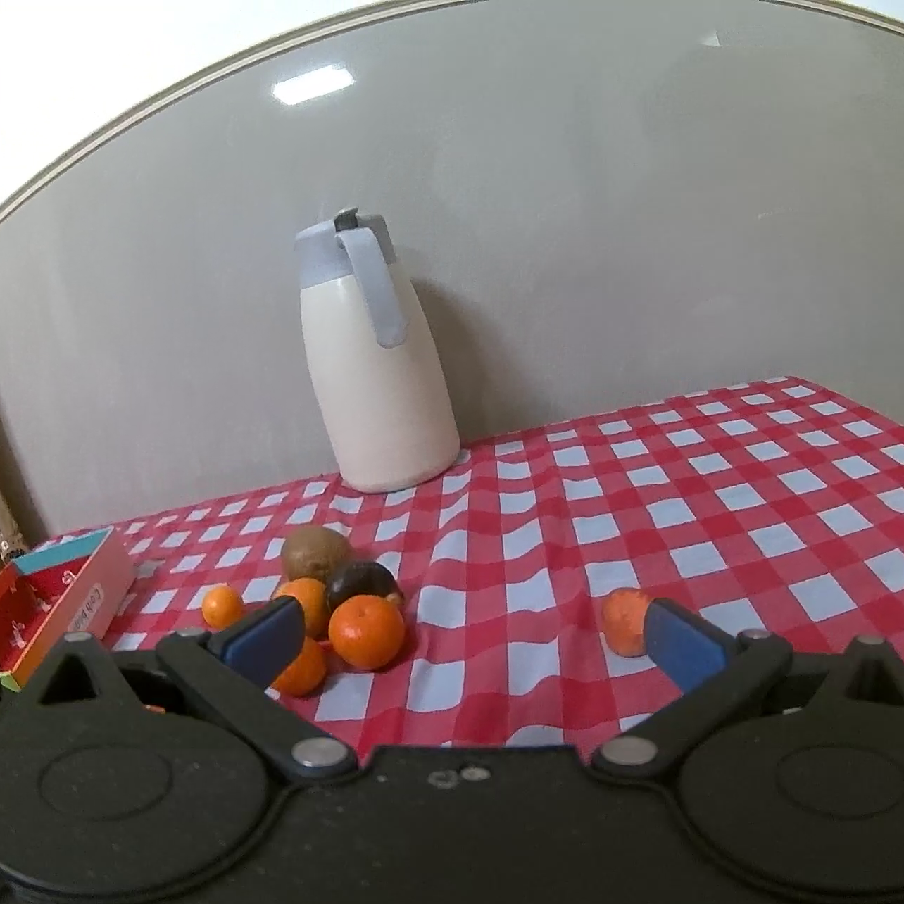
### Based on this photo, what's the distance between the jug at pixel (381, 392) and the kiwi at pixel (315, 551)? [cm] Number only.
17.3

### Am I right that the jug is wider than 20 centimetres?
no

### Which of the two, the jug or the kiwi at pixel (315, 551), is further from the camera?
jug

